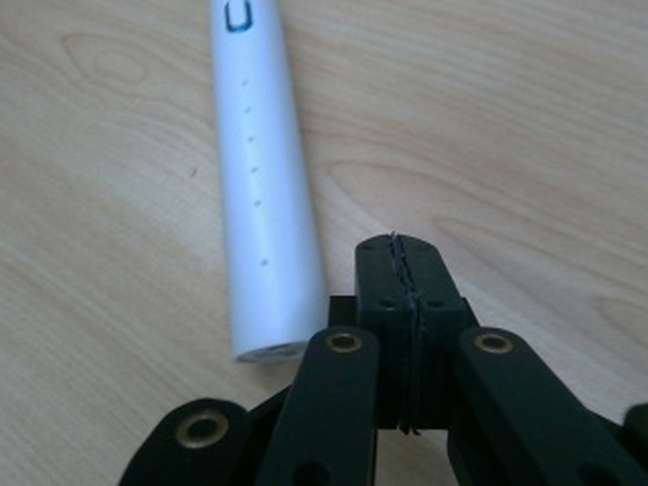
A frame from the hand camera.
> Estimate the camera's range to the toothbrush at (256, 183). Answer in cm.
12.6 centimetres
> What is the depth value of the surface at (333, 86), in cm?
15.6 centimetres
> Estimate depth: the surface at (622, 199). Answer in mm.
126 millimetres
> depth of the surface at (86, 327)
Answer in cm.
13.7 centimetres
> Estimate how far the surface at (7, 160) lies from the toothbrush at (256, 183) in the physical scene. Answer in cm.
10.2 centimetres
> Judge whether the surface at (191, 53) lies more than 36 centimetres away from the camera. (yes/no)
No
